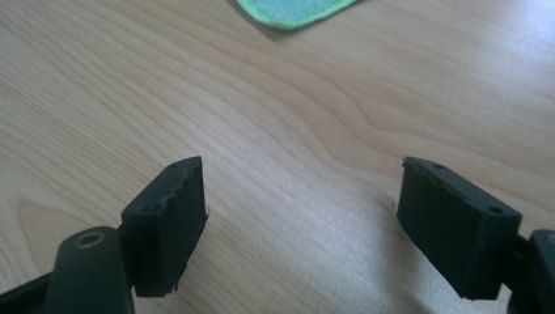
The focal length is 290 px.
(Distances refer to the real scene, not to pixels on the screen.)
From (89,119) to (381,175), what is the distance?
0.476 ft

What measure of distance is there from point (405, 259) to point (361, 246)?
16mm

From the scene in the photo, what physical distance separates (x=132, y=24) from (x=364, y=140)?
0.540 feet

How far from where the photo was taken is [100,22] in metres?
0.187

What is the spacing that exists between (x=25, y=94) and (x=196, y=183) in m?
0.144

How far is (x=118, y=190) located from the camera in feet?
0.407

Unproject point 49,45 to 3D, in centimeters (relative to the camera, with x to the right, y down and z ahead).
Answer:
(-14.5, -7.1, 17.9)

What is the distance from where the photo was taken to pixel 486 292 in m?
0.066

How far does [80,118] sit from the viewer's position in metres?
0.146

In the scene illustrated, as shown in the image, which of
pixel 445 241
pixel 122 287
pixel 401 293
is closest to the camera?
pixel 122 287

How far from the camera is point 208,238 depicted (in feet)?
0.365

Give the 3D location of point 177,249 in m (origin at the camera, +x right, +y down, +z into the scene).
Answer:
(-0.025, 0.023, 0.071)

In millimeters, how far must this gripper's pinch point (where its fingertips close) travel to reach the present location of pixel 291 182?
10

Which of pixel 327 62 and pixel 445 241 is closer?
pixel 445 241

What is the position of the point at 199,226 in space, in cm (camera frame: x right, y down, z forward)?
(-2.4, 2.2, 8.9)

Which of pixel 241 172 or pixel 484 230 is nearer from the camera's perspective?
pixel 484 230

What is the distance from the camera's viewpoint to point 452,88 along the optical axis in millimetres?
139

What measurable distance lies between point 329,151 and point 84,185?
111 mm

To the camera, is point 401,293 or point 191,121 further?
point 191,121

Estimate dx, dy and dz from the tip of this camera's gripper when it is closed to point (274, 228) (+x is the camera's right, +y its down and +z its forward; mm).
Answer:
(-10, 22, -1)

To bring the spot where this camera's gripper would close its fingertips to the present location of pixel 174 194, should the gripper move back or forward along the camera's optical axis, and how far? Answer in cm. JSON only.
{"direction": "back", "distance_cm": 4.1}

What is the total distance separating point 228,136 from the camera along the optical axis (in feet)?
0.438

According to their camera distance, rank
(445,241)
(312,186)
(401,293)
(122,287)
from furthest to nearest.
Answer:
(312,186) → (401,293) → (445,241) → (122,287)

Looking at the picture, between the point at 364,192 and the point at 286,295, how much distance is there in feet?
0.163

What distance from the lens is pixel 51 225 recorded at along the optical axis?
0.389 feet

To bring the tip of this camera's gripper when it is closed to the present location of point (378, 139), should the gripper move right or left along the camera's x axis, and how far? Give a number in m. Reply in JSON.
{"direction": "right", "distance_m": 0.037}

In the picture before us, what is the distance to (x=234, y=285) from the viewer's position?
0.102 meters
